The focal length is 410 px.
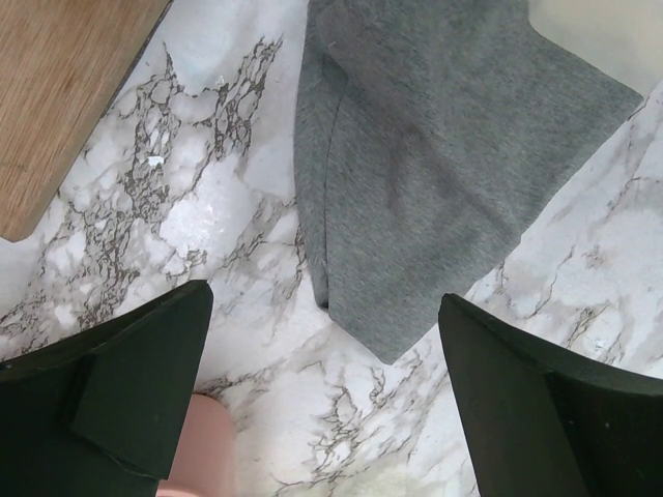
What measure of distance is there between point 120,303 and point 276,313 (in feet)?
0.308

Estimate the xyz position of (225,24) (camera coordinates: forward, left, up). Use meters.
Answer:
(0.200, 0.054, 0.114)

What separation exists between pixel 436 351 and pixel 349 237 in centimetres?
10.4

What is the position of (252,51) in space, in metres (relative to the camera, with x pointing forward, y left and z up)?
(0.206, 0.042, 0.103)

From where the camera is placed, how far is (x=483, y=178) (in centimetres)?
21.8

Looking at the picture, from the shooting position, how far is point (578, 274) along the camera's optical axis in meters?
0.267

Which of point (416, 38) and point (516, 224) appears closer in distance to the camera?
point (416, 38)

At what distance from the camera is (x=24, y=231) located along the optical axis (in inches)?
8.46

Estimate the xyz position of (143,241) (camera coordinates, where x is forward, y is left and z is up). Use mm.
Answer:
(233, 110, 7)

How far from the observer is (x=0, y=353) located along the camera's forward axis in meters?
0.247

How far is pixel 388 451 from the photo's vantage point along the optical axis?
0.303 meters

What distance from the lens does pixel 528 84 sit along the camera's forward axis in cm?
22.3

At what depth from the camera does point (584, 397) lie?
6.5cm

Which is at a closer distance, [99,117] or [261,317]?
[99,117]

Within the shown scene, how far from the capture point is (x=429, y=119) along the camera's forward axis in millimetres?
193

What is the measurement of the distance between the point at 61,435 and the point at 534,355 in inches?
3.66

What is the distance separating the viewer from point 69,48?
186 millimetres

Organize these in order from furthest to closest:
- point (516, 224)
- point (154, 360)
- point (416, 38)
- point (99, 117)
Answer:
point (516, 224) → point (99, 117) → point (416, 38) → point (154, 360)

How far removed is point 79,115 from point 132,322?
5.79 inches

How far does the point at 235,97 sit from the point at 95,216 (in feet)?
0.338

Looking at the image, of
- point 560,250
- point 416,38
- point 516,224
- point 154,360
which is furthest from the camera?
point 560,250

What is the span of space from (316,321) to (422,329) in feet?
0.222

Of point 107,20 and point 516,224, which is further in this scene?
point 516,224
